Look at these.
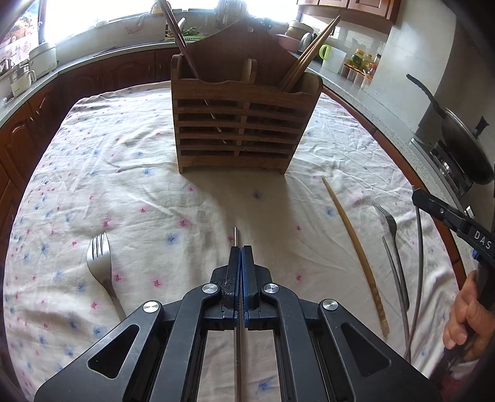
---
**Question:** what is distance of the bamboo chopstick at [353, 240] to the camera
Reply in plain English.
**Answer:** It's 20.3 cm away.

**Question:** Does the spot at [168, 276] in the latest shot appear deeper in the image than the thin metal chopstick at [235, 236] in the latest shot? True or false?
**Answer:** False.

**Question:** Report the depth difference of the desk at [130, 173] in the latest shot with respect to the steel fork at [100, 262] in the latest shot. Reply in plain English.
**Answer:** The desk at [130, 173] in the latest shot sits 8.0 cm further back.

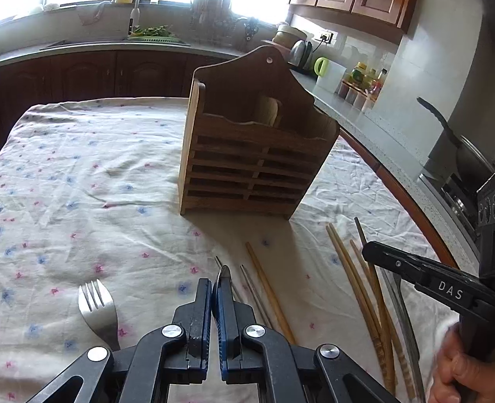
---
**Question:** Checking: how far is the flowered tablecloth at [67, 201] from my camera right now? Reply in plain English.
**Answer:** Its depth is about 21.0 cm.

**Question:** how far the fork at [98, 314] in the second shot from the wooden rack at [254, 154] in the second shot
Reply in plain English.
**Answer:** approx 19.2 cm

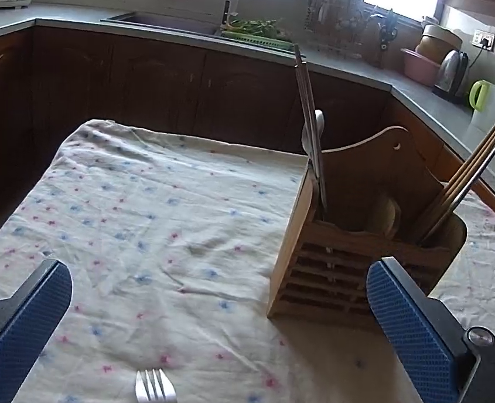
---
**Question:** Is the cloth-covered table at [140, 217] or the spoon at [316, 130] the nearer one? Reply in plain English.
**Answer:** Should be the spoon.

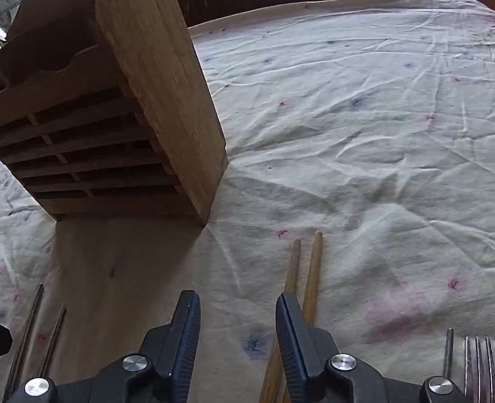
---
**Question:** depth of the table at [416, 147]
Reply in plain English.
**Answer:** The camera is 18.9 cm from the table at [416, 147].

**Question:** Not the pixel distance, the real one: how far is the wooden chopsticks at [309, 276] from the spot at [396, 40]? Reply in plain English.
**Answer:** About 27.8 cm.

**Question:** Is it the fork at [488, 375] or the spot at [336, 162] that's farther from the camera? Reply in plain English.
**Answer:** That's the spot at [336, 162].

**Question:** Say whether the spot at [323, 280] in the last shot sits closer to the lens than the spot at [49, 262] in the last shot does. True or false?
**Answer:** True.

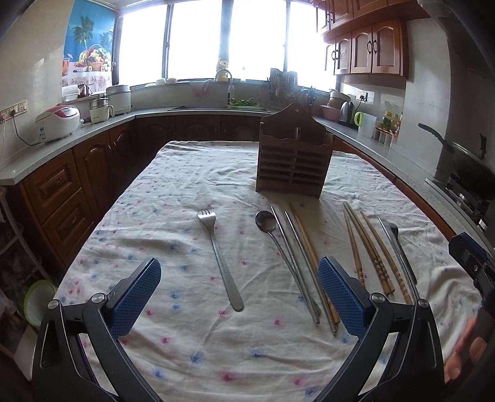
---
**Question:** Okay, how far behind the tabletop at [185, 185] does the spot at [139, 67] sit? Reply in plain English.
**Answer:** Estimated 120.1 cm.

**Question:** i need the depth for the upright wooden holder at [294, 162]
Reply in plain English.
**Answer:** Roughly 35.1 cm from the viewpoint.

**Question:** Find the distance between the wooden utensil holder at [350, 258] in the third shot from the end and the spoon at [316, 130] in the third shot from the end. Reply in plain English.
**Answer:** ~10.8 cm

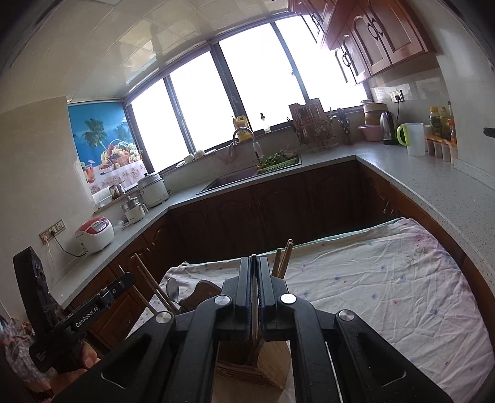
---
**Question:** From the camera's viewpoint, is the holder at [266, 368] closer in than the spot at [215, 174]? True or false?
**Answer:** True.

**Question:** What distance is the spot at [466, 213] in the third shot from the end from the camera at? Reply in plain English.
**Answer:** It's about 14.9 cm away.

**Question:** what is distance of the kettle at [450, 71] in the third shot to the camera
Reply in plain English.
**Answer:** 128.8 cm from the camera.

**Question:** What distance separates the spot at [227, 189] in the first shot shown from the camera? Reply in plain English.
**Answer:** About 22.0 cm.

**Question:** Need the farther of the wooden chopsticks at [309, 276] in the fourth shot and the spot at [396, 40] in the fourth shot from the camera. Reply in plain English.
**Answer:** The more distant is the spot at [396, 40] in the fourth shot.

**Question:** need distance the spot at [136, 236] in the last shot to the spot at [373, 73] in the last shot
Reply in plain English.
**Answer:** About 181.9 cm apart.

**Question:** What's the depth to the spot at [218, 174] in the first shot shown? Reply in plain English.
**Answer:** Around 23.1 cm.

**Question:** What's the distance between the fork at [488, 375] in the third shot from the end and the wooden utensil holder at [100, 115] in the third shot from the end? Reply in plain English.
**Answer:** My estimate is 20.8 cm.

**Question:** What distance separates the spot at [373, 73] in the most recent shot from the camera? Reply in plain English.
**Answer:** Approximately 72.1 cm.

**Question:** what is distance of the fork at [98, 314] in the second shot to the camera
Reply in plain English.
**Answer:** Looks like 13.6 cm.

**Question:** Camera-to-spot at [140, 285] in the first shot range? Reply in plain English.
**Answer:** I'd say 13.9 cm.

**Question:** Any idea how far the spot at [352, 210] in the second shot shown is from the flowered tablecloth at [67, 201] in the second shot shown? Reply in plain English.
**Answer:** ~41.2 cm

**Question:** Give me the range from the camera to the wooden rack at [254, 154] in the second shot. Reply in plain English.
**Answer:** Maybe 22.5 cm.

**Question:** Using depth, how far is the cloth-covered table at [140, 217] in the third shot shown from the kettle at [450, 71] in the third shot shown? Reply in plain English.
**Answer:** My estimate is 143.9 cm.

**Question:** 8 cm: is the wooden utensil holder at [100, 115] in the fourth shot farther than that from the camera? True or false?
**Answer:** True.

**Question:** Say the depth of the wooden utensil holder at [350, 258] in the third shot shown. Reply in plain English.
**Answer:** The wooden utensil holder at [350, 258] in the third shot shown sits about 28.6 cm away.

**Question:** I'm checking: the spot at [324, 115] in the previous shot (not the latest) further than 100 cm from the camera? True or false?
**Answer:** True.

